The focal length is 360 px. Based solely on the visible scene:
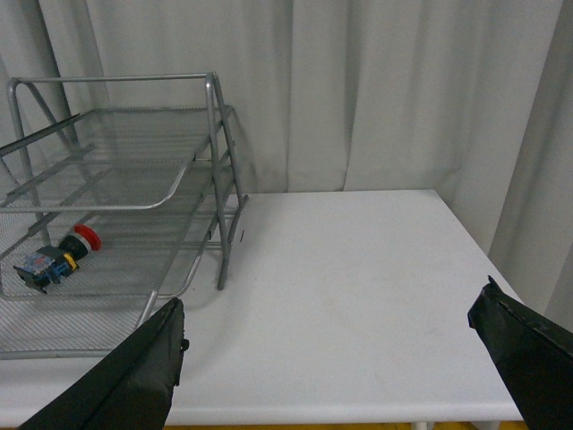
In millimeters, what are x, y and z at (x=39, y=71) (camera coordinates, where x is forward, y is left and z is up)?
(611, 428, 257)

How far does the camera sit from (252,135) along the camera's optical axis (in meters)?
0.691

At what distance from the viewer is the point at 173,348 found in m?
0.091

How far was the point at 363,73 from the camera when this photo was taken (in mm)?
619

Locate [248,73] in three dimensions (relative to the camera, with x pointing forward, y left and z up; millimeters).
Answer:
(620, 67, 254)

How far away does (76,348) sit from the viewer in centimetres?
41.6

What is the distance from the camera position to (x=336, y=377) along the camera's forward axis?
382 millimetres

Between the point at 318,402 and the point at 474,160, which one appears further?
the point at 474,160

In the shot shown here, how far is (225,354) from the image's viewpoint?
16.26 inches

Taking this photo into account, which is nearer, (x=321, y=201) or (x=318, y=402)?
(x=318, y=402)

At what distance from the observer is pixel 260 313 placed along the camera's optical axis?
0.469 metres

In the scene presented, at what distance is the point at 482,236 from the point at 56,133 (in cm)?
84.9

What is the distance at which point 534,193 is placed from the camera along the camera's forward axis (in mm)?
694

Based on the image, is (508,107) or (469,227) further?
(469,227)

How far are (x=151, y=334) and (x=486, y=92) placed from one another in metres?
0.721

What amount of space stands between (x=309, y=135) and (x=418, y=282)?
342 mm

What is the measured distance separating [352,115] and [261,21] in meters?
0.226

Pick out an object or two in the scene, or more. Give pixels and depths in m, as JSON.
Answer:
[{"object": "rack", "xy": [215, 161], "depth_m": 0.502}, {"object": "button", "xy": [55, 254], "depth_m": 0.471}]
